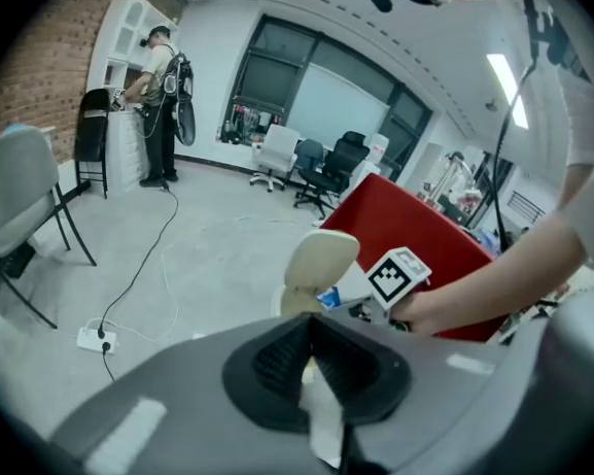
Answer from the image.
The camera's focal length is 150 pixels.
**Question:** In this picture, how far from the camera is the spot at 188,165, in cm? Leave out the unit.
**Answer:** 192.5

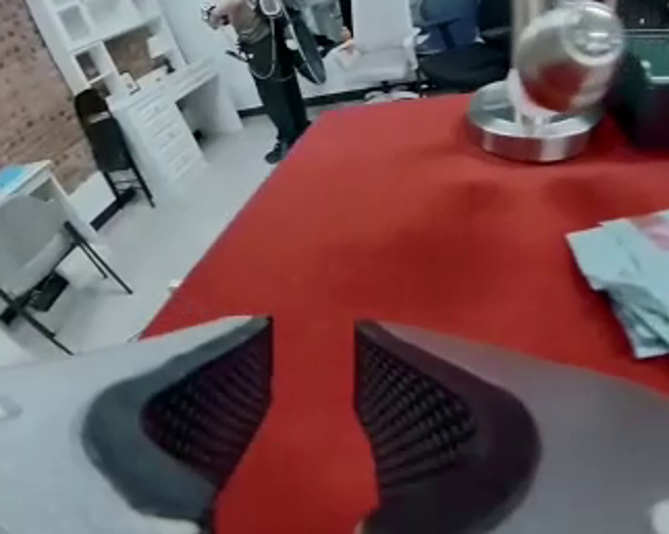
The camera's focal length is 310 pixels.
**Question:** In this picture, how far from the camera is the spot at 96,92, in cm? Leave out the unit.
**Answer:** 151.5

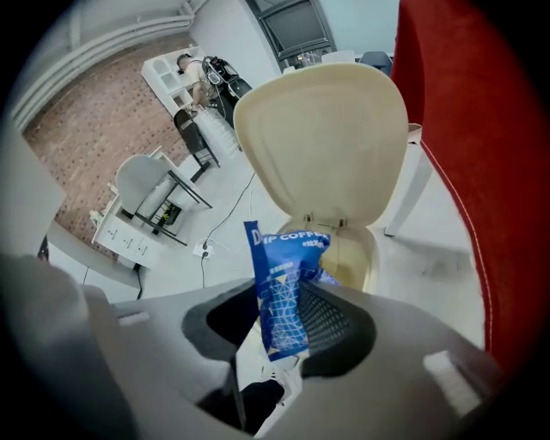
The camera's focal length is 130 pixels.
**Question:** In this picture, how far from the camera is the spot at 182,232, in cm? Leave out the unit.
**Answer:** 118.1

